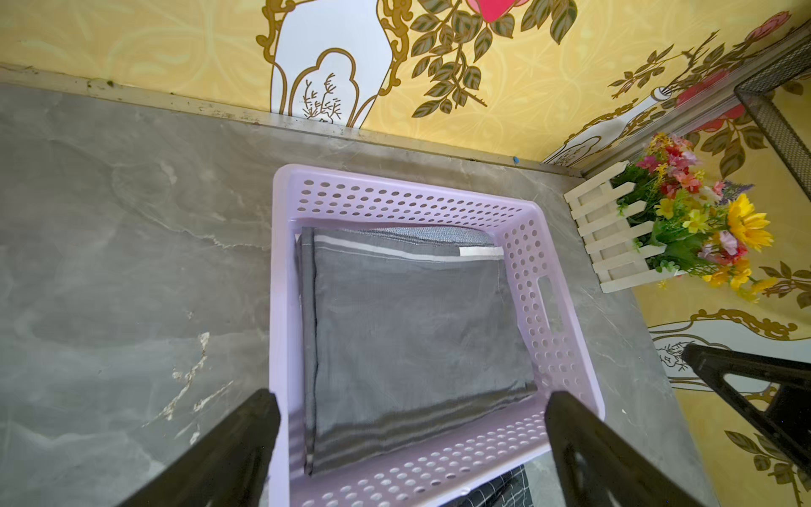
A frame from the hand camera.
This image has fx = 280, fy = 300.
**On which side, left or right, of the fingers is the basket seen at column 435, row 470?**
right

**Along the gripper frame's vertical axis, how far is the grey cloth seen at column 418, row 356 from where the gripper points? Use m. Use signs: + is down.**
0.144

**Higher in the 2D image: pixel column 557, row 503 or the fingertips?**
the fingertips

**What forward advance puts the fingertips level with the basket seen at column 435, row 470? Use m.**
0.068

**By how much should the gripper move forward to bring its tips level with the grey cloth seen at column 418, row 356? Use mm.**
156

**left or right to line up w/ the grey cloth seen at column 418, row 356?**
right

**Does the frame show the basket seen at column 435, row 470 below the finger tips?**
yes

